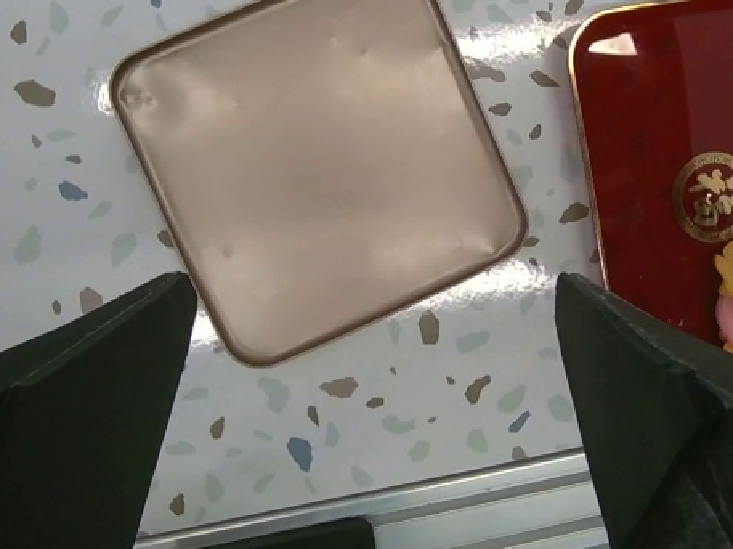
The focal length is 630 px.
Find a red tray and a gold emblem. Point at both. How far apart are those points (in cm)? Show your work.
Red tray: at (701, 84), depth ~ 37.8 cm
Gold emblem: at (714, 188), depth ~ 38.0 cm
Difference in the image plane ~ 6.4 cm
Depth difference = 38.0 - 37.8 = 0.2 cm
Total distance = sqrt(difference in the image plane**2 + depth difference**2) = sqrt(6.4**2 + 0.2**2) = 6.4 cm
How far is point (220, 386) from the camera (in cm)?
35.1
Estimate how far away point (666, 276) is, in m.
0.38
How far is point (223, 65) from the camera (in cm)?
34.4
